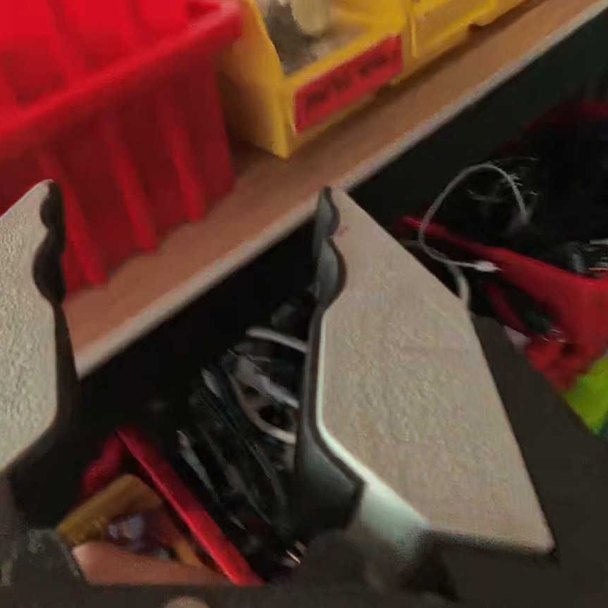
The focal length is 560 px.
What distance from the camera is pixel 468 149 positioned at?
0.395m

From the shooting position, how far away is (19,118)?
18.6 centimetres

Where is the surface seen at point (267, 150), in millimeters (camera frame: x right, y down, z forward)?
(-24, -93, 332)

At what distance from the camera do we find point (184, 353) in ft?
0.939

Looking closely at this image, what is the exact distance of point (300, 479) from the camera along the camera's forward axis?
0.083m

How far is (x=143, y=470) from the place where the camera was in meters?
0.535

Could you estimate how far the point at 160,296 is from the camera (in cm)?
26.3

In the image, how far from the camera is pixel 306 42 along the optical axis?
319mm

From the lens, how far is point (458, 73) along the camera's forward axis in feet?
1.236

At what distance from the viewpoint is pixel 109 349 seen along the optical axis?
247mm

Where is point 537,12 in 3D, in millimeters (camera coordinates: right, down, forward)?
(162, -211, 424)

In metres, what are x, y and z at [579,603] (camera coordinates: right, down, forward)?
(0.026, 0.029, 0.066)
